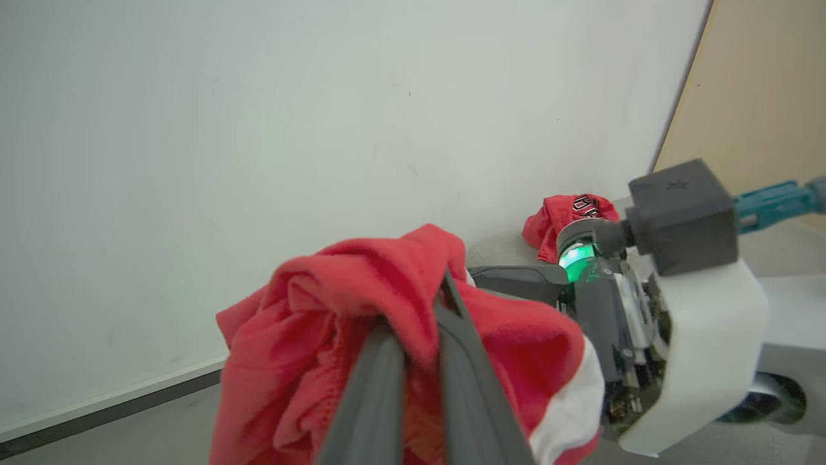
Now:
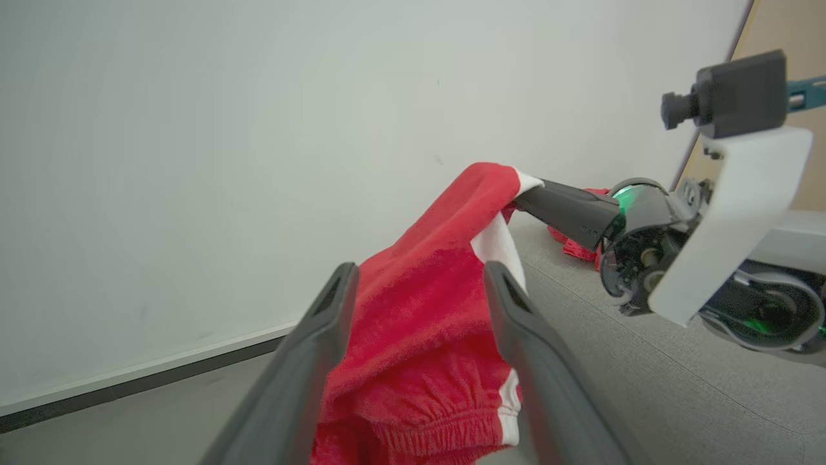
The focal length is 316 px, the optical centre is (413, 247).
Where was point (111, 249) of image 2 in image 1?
[70, 275]
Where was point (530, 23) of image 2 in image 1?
[496, 29]
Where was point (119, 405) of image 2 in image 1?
[88, 437]
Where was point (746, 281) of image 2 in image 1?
moved
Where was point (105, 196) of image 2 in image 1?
[60, 220]
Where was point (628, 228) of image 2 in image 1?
moved
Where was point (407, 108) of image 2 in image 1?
[377, 116]
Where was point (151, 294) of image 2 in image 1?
[116, 320]
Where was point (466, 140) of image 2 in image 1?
[439, 146]
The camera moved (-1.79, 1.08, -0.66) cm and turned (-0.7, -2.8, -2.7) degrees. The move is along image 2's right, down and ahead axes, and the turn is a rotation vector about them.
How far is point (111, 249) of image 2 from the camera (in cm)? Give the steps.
In image 1: (70, 275)
Lens distortion: too large to triangulate
Estimated depth ≈ 49.5 cm
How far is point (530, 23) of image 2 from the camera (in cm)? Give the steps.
In image 1: (496, 29)
Lens distortion: small
With the camera's turn undone = (496, 29) rotated by (0.7, 2.8, 2.7) degrees = (524, 25)
Parallax in x = 524 - 530 = -6 px, too small to triangulate
Estimated depth ≈ 70.1 cm
